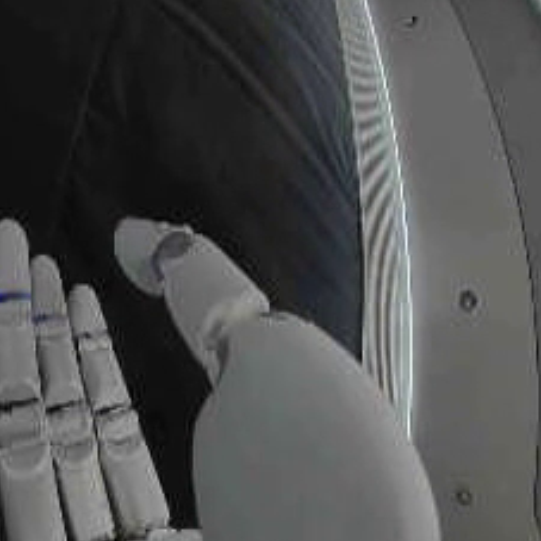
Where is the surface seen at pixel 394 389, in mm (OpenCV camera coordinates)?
(594, 413, 1454)

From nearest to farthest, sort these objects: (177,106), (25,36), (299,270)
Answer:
(25,36) < (177,106) < (299,270)

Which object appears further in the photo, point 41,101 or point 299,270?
point 299,270

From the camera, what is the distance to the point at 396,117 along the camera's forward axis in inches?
69.32

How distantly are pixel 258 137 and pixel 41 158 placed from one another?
0.638 meters

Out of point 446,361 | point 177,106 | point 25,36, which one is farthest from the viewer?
point 446,361

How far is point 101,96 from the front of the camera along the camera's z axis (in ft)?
1.891

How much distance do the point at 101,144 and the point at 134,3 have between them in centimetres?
36.6

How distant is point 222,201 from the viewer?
802 mm

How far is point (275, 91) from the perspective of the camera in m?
1.102

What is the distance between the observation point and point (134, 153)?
2.032ft

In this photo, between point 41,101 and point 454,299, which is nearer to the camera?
point 41,101

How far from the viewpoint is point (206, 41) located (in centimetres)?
86.5

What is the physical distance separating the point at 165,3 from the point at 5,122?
541 millimetres

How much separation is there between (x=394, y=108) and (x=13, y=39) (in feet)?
5.933

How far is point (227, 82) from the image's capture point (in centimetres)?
90.2

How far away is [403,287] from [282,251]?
901mm

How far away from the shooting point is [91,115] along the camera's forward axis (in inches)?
21.79

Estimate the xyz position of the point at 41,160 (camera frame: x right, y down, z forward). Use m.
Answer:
(-0.379, -0.173, 0.462)

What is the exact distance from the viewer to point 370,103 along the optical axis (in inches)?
68.68

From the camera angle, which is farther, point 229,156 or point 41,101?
point 229,156

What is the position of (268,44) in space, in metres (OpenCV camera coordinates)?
(0.027, -0.668, 1.134)

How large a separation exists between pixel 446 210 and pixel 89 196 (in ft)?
5.055
